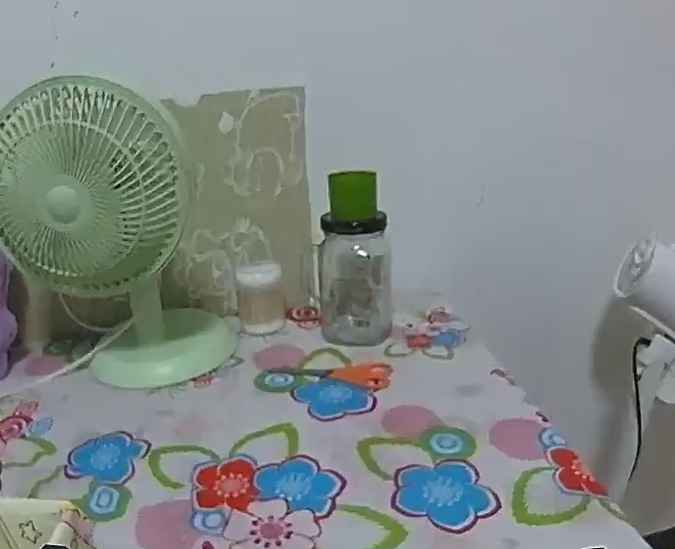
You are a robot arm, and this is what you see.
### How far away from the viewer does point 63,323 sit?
0.728 m

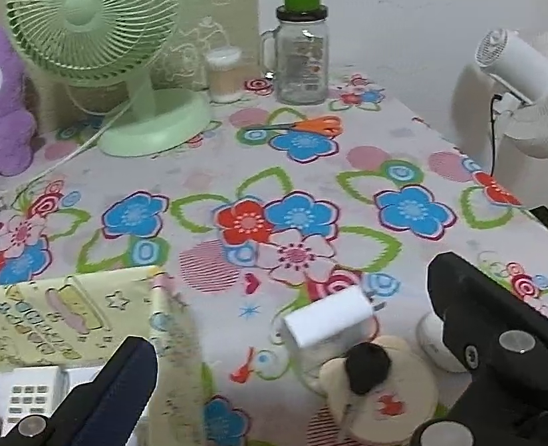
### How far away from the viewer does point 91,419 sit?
0.077 m

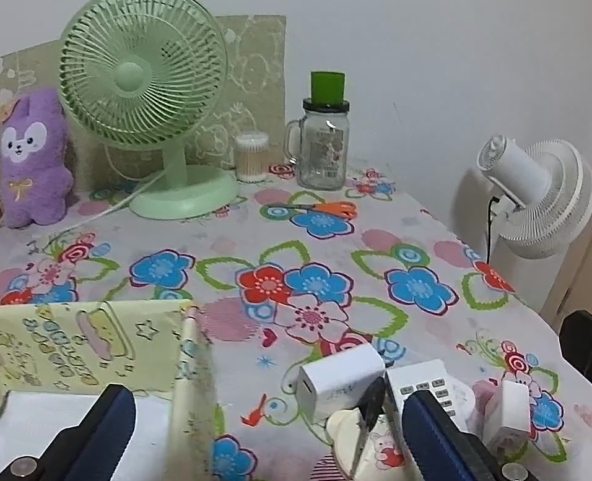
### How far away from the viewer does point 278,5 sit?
0.563 m

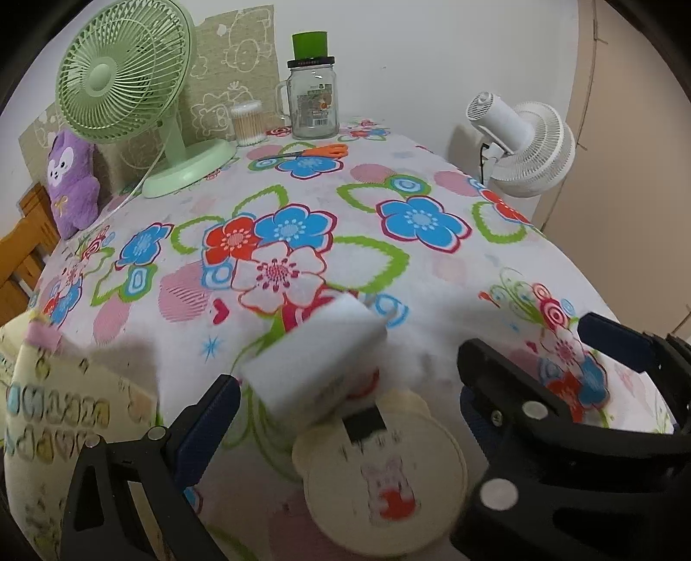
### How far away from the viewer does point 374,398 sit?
0.127 m

